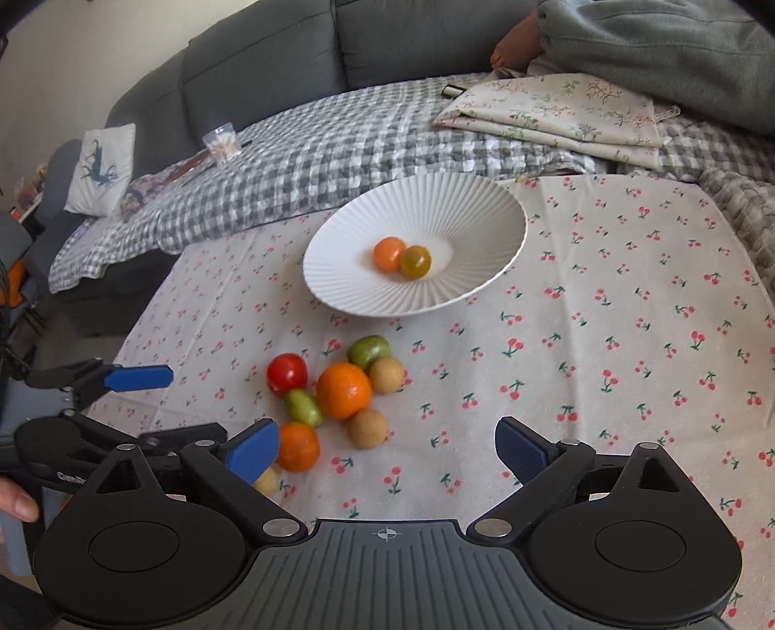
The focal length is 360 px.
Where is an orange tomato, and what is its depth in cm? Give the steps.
Location: (343, 384)
Endpoints: (318, 404), (366, 376)
Apparent size = √((366 − 318)² + (404 − 376)²) = 56 px
Actual size ≈ 4.1 cm
Distance = focal length × actual size / apparent size = 360 × 4.1 / 56 = 26.4 cm
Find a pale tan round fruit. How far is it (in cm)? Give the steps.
Location: (386, 375)
Endpoints: (386, 357), (386, 393)
Apparent size = 393 − 357 = 36 px
Actual size ≈ 2.7 cm
Distance = focal length × actual size / apparent size = 360 × 2.7 / 36 = 27.0 cm
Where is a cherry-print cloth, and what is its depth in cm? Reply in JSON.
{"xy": [628, 326], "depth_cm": 23.8}
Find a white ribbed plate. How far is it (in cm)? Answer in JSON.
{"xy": [469, 222], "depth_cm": 34.5}
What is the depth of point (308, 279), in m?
0.325
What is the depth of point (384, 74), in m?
0.733
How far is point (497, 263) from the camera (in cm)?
27.6
